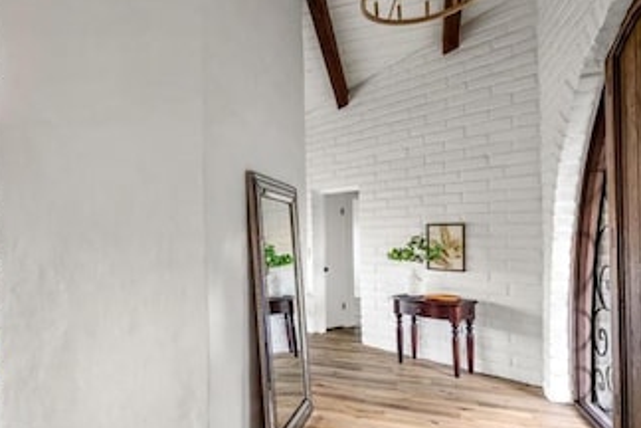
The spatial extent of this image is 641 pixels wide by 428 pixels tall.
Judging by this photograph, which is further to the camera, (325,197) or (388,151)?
(325,197)

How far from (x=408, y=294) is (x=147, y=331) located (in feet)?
11.8

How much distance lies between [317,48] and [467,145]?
179cm

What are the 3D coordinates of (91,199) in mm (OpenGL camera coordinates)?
(-1095, 72, -2216)

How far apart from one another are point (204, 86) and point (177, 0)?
1.39 ft

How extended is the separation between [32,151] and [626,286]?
3.21 m

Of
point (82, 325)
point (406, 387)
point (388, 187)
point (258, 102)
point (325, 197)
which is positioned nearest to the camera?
point (82, 325)

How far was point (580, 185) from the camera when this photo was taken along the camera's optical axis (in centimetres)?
400

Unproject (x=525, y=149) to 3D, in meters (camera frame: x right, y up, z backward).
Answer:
(1.61, 0.53, -4.70)

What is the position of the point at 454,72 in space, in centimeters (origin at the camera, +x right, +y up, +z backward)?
(117, 133, -519)

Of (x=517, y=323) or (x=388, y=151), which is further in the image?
(x=388, y=151)

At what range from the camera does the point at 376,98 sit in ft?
19.0

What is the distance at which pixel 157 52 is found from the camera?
225 cm

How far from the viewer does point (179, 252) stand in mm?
2225

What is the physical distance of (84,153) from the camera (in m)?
2.22

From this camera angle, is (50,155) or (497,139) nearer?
(50,155)

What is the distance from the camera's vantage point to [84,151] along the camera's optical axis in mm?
2222

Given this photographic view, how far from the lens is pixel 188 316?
2.22m

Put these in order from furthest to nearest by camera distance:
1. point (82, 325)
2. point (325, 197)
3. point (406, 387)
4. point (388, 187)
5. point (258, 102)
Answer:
point (325, 197), point (388, 187), point (406, 387), point (258, 102), point (82, 325)

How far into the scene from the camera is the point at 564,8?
3.91 m

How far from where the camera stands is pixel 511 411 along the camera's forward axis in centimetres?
392

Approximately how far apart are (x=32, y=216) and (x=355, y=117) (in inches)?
170

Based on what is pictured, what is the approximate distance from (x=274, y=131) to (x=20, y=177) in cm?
161
